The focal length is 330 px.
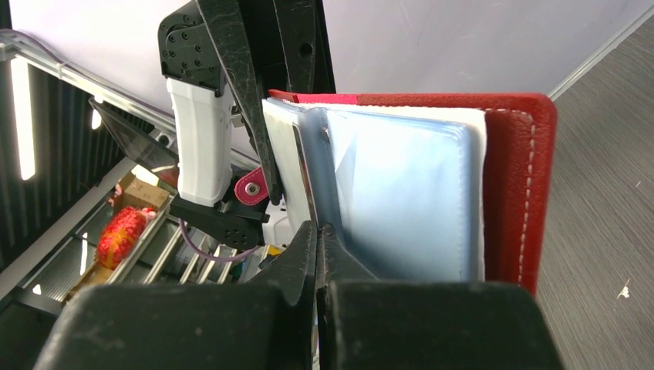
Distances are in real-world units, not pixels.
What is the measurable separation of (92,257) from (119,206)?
627 mm

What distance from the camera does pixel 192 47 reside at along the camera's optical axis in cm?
28.8

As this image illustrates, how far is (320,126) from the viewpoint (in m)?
0.127

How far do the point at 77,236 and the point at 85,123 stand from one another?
1.280 m

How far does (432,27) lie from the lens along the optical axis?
0.570 m

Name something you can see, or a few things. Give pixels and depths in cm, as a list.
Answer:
- pale blue pocket pages (402, 193): 10.1 cm

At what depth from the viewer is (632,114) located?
0.403m

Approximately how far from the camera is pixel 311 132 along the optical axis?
0.416 ft

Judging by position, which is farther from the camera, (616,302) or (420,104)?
(616,302)

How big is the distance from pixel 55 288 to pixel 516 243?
14.516ft

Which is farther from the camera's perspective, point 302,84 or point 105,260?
point 105,260

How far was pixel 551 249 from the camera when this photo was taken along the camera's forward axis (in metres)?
0.416

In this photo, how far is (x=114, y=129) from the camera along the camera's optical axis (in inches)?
27.50

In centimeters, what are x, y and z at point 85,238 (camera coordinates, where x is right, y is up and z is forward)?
(-266.8, -55.8, 371.9)

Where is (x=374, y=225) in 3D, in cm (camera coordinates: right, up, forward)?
(1.8, -1.3, 11.7)

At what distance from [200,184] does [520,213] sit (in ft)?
1.277

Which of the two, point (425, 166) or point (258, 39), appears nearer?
point (425, 166)

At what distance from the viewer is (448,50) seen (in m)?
0.591
